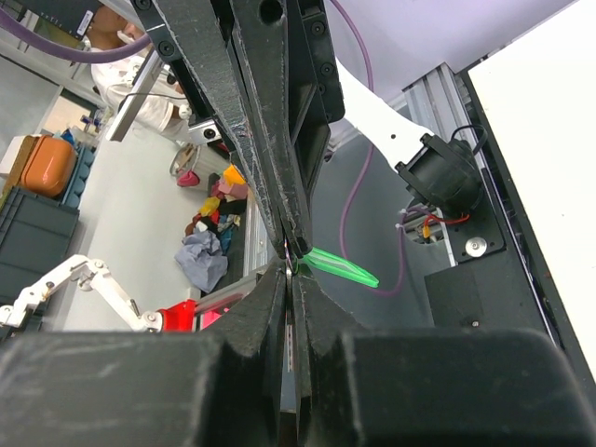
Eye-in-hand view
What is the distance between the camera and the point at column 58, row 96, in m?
2.558 m

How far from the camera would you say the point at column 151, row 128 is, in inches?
58.1 in

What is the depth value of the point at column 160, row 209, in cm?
250.5 cm

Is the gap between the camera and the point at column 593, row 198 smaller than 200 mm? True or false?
False

